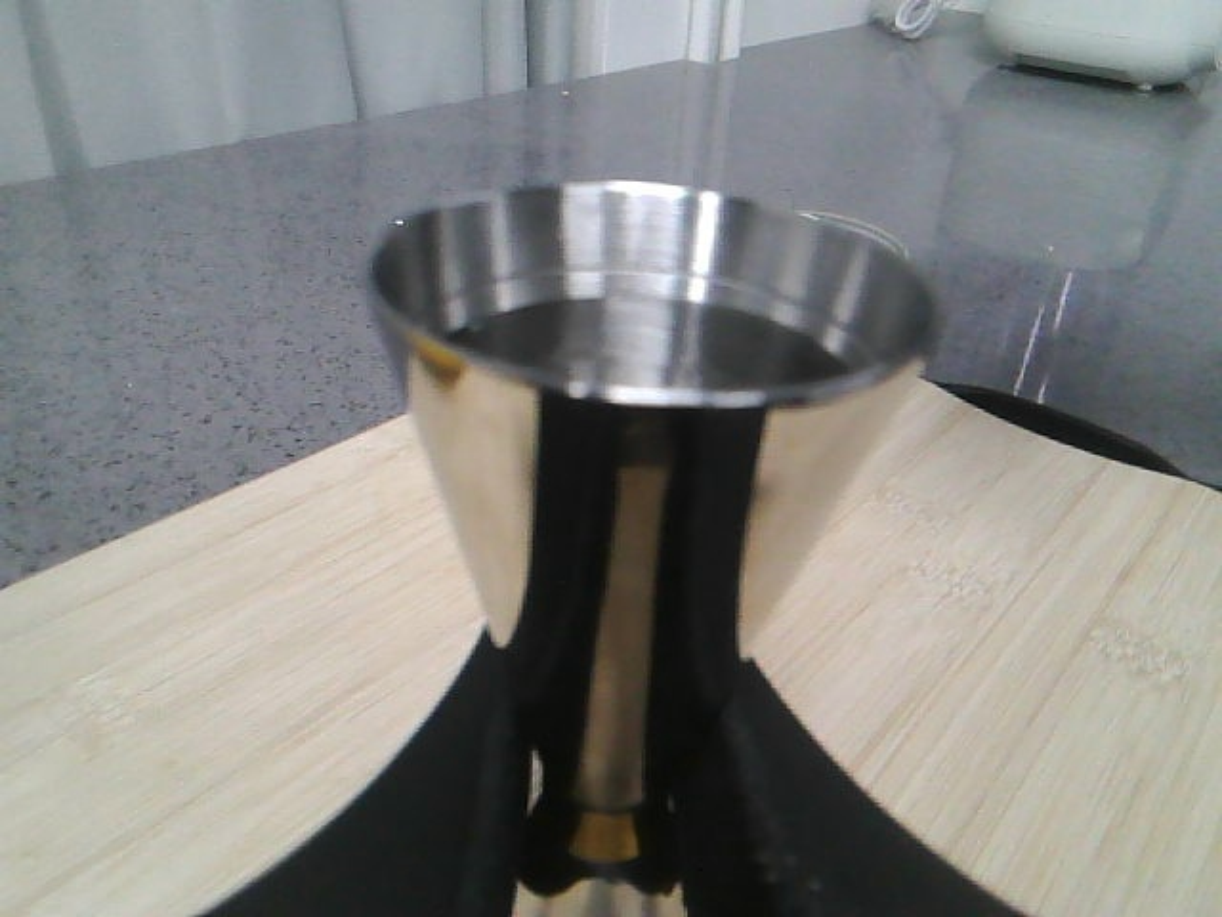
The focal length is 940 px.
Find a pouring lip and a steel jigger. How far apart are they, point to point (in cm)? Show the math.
Pouring lip: at (821, 390), depth ~ 6.3 cm
Steel jigger: at (655, 373), depth ~ 10.2 cm
Difference in the image plane ~ 1.0 cm
Depth difference = 10.2 - 6.3 = 3.9 cm
Distance = sqrt(difference in the image plane**2 + depth difference**2) = sqrt(1.0**2 + 3.9**2) = 4.0 cm
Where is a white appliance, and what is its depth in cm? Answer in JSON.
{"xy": [1142, 42], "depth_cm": 80.7}
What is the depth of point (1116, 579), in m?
0.230
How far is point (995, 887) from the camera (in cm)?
16.0
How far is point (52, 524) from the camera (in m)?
0.253
